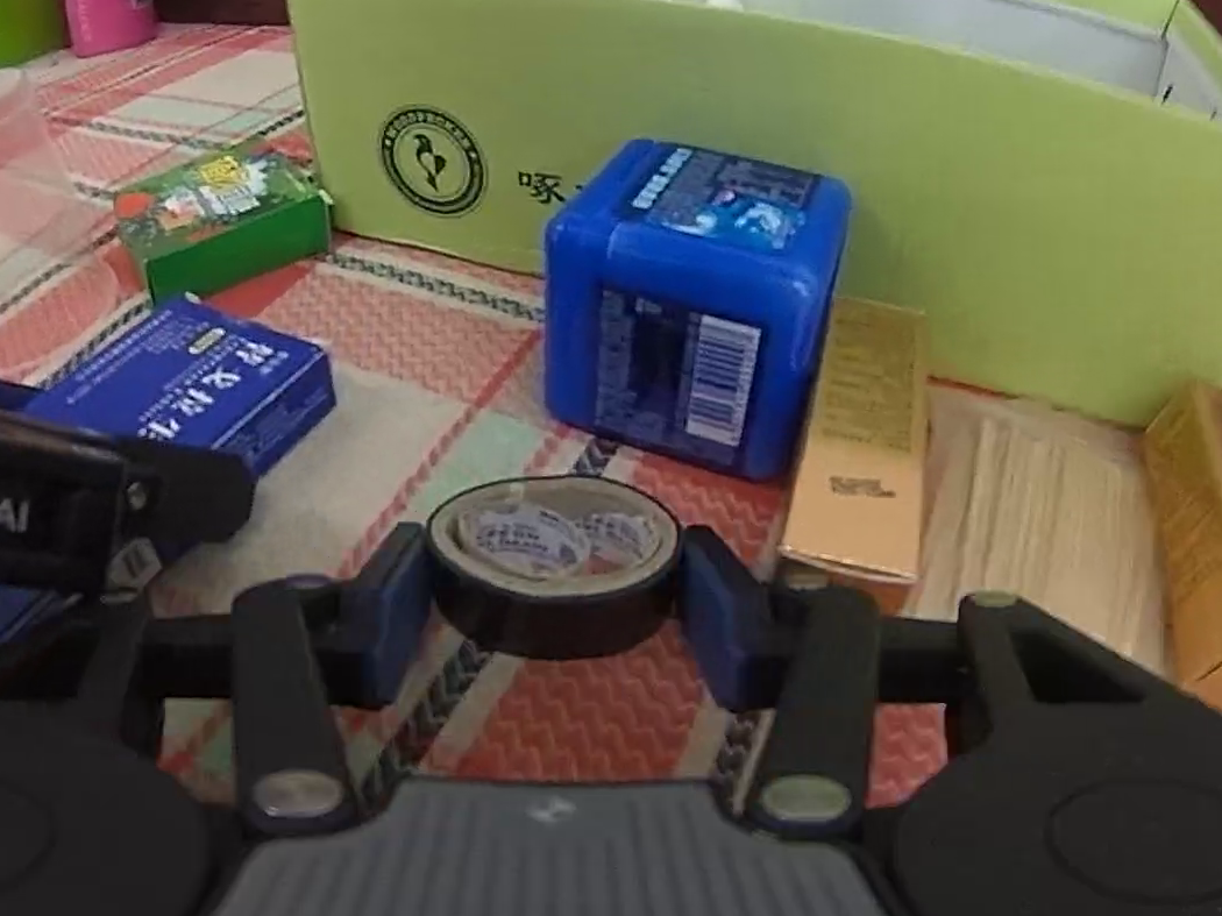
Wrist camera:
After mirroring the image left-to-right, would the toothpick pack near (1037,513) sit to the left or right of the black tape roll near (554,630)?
Left
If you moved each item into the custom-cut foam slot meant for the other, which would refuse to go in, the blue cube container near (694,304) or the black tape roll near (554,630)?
The blue cube container
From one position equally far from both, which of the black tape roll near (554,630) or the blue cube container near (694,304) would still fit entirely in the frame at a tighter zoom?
The black tape roll
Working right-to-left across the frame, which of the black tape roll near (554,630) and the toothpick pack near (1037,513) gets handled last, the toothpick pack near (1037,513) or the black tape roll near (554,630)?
The black tape roll
